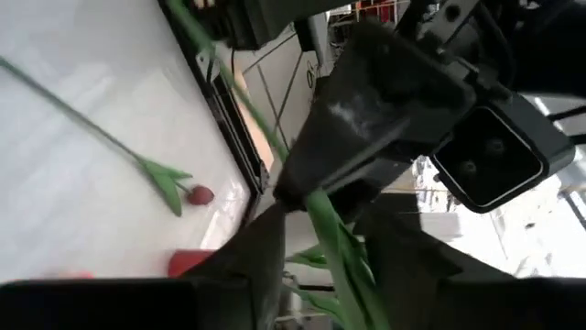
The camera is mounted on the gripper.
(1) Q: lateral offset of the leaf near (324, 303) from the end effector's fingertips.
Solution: Right: 0.026 m.
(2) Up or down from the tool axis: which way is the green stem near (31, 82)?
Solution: Up.
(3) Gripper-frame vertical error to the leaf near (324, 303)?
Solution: Down: 0.242 m.
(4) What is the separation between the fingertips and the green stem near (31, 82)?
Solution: 0.319 m.
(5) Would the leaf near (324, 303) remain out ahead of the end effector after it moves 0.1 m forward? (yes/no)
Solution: Yes.
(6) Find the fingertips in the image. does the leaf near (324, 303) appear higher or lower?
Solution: Lower.
